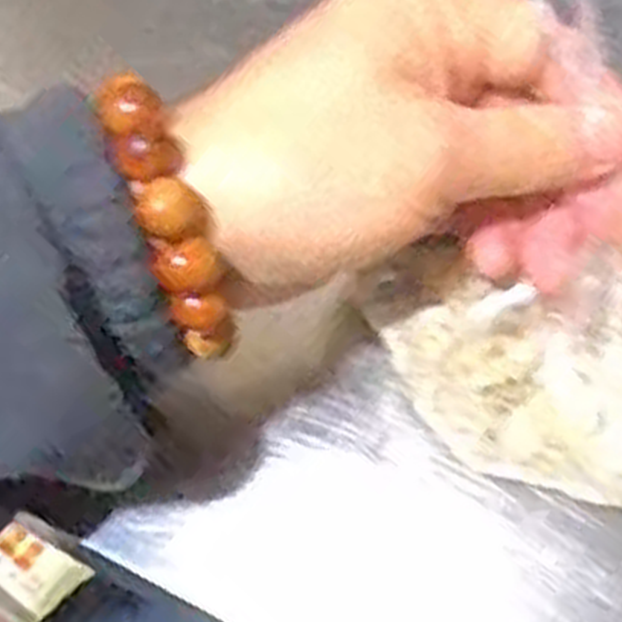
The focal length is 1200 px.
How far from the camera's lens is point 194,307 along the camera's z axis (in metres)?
0.30

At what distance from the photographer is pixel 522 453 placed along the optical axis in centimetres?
36.0

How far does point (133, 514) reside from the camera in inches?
15.28

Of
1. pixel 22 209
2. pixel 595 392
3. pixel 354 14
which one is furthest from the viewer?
pixel 595 392

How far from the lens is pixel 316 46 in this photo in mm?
305

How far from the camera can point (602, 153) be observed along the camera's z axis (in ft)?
1.06

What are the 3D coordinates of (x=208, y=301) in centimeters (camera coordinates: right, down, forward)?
(-2.5, -0.3, 29.7)

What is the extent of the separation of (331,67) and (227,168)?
39 mm

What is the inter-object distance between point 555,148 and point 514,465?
0.331 feet

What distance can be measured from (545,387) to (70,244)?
14.8 centimetres

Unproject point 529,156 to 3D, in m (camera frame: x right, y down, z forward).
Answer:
(0.057, -0.040, 0.312)

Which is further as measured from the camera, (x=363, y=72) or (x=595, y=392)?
(x=595, y=392)

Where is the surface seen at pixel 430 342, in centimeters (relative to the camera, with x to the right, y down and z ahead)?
(3.6, 0.9, 36.6)

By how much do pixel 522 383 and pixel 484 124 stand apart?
8.2 cm

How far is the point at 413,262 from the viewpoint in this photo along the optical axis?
38.0cm

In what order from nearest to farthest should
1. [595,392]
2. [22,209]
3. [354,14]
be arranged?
[22,209]
[354,14]
[595,392]

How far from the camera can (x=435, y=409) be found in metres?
0.37

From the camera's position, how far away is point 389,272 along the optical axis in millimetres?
381

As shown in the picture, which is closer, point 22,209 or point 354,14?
point 22,209

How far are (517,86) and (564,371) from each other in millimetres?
82

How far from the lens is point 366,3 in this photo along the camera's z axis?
12.27 inches
